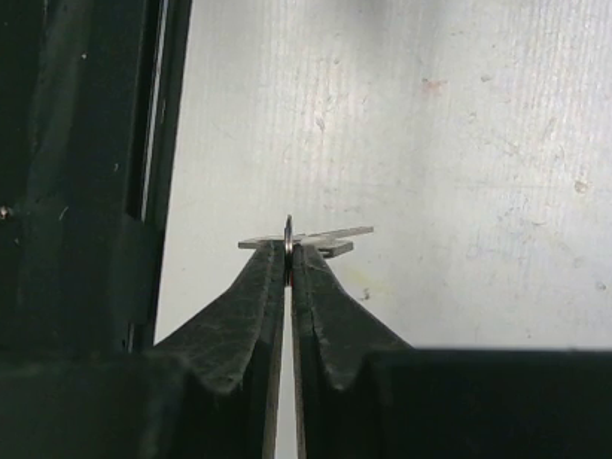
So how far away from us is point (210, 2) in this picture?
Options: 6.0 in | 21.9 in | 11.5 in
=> 11.5 in
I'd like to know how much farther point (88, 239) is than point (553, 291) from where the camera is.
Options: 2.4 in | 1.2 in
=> 2.4 in
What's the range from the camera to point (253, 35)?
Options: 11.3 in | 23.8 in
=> 11.3 in
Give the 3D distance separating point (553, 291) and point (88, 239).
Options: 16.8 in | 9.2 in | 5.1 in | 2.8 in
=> 9.2 in
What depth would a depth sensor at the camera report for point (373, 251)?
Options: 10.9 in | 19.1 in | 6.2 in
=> 10.9 in
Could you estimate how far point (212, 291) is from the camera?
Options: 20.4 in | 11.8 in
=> 11.8 in
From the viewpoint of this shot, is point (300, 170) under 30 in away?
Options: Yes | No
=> Yes
